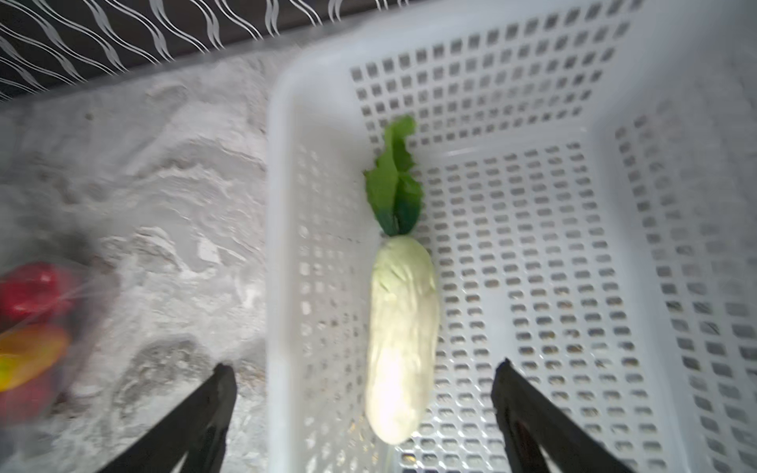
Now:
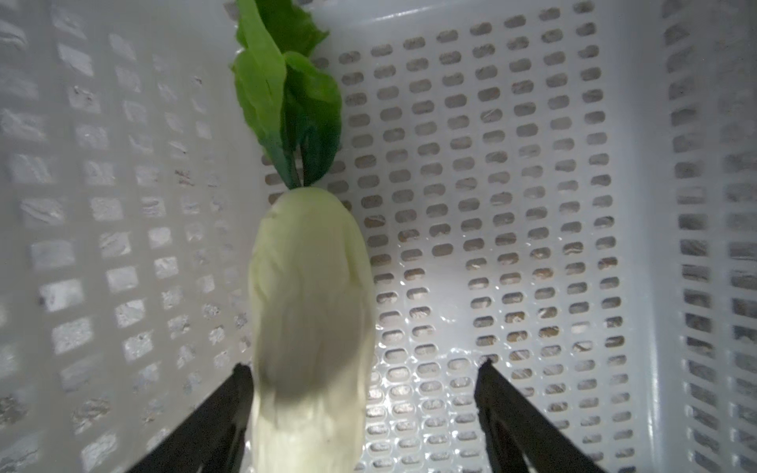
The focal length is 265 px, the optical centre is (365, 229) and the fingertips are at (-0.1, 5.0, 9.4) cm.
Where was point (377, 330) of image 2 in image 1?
[446, 333]
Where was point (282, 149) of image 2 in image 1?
[391, 216]
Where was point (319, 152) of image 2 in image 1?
[409, 219]
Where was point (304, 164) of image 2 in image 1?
[400, 224]
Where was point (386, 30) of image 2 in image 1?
[454, 157]
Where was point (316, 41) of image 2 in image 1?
[412, 165]
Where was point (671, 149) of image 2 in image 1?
[646, 242]
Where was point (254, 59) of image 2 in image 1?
[382, 173]
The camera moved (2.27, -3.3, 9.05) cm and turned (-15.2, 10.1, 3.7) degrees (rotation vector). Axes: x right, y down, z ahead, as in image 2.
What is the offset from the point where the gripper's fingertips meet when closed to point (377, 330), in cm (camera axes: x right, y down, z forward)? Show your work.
Same point in image 1: (446, 333)
Lens distortion: small
With the camera's turn undone = (446, 333) rotated by (15.2, -10.1, -3.7) degrees = (397, 252)
Parallax in y = 252 - 330 = -78 px
Pixels from centre = 252 - 229 = 23 px
Depth = (focal length * move down - pixels from centre * move ahead) / parallax = (265 * (-3.3) - 23 * 9.05) / (-78) = (-874.5 - 208.15) / (-78) = -1082.65 / (-78) = 13.9 cm
Right of the camera ~ 0.6 cm
Down from the camera ~ 4.9 cm
Offset = (right, down, depth) - fingertips = (0.6, 4.9, 13.9) - (-0.1, 5.0, 9.4) = (0.7, -0.1, 4.5) cm
If I closed now, would that point be between the fingertips? no
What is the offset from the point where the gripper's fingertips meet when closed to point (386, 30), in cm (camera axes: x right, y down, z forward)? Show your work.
Same point in image 1: (454, 157)
Lens distortion: small, but non-square pixels can throw off triangulation
Depth ~ 12.6 cm
Right of the camera ~ 1.0 cm
Down from the camera ~ -8.9 cm
Offset = (right, down, depth) - fingertips = (1.0, -8.9, 12.6) - (-0.1, 5.0, 9.4) = (1.1, -13.9, 3.2) cm
If I closed now, would that point be between the fingertips? no
